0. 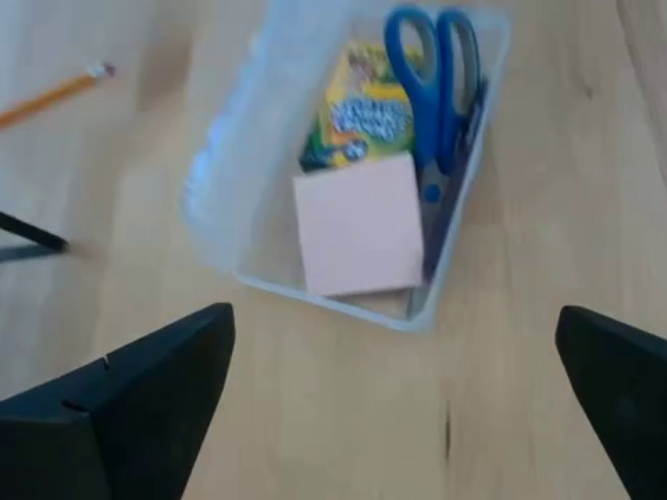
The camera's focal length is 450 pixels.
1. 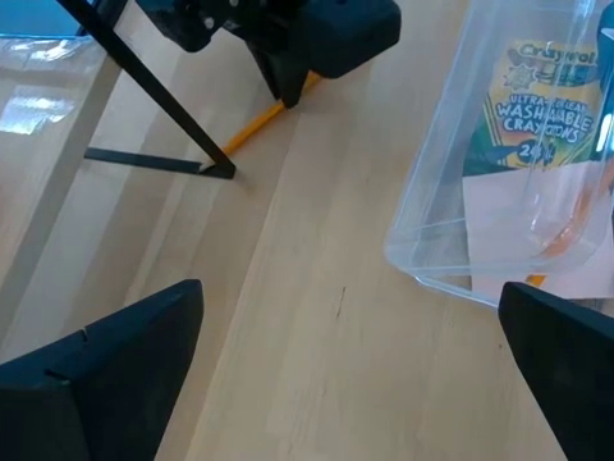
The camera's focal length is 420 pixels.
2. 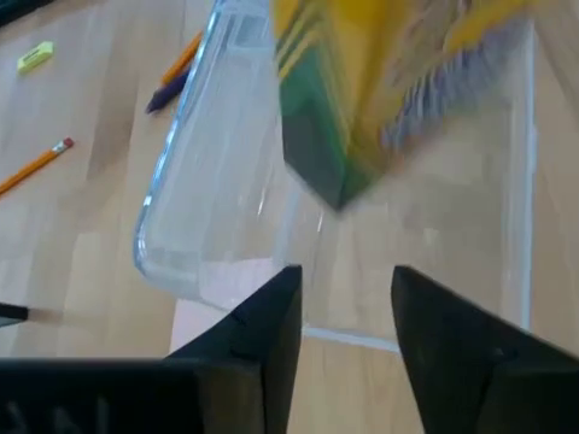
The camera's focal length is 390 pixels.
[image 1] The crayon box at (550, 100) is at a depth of 26.0 cm.
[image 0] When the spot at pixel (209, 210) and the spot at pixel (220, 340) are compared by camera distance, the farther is the spot at pixel (209, 210).
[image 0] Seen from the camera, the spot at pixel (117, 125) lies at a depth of 38.4 cm.
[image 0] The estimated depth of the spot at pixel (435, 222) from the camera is 27.3 cm.
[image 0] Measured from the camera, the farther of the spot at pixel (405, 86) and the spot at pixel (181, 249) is the spot at pixel (181, 249).
